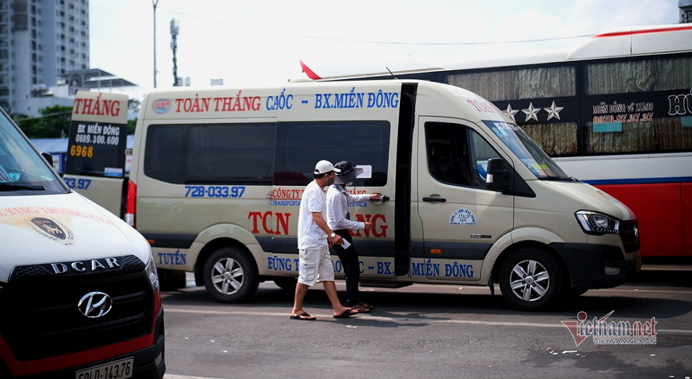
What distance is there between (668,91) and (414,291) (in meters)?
4.63

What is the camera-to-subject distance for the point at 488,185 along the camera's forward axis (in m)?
8.22

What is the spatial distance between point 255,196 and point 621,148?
212 inches

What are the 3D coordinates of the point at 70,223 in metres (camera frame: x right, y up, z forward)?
(-1.53, -0.19, 4.01)

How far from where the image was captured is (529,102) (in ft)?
36.1

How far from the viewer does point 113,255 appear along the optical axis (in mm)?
3889

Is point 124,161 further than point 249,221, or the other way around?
point 124,161

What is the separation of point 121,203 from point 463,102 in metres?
5.74

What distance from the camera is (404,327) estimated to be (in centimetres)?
761

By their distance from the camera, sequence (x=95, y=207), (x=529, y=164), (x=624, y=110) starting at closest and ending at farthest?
1. (x=95, y=207)
2. (x=529, y=164)
3. (x=624, y=110)

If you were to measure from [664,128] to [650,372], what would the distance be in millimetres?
5848

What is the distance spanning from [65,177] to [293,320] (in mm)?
5849

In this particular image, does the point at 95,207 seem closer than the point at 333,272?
Yes

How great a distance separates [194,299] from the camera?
1020cm

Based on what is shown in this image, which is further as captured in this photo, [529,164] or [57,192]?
[529,164]

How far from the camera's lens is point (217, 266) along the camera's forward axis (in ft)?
31.2

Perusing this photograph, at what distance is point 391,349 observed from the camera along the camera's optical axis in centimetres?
661

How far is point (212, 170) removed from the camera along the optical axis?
376 inches

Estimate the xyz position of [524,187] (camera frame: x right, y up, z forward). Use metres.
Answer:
(2.01, 0.03, 8.15)

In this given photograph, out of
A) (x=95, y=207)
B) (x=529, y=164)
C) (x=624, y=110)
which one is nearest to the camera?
(x=95, y=207)

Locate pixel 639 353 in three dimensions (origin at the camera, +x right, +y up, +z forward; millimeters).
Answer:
(2457, -1378, 6047)

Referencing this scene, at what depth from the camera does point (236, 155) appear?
948cm

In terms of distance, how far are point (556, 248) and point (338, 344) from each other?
2.74 meters
